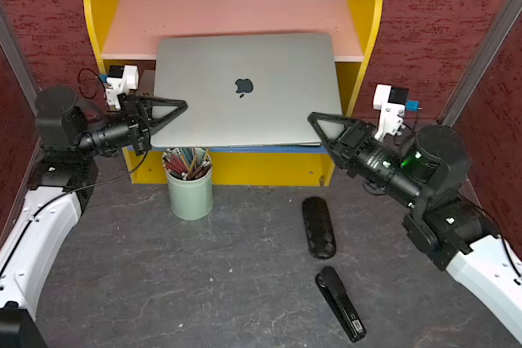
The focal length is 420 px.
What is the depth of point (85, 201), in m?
0.60
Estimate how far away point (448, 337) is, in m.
0.86
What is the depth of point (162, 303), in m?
0.89
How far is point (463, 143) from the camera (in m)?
1.14
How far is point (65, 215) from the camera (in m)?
0.54
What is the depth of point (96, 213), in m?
1.04
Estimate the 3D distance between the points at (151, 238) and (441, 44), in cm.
87.5
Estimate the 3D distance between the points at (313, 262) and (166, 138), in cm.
48.9
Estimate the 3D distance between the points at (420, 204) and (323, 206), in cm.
48.7
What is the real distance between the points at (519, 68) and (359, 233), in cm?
53.1
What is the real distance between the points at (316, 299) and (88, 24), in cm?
71.1
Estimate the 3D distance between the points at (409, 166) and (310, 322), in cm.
48.1
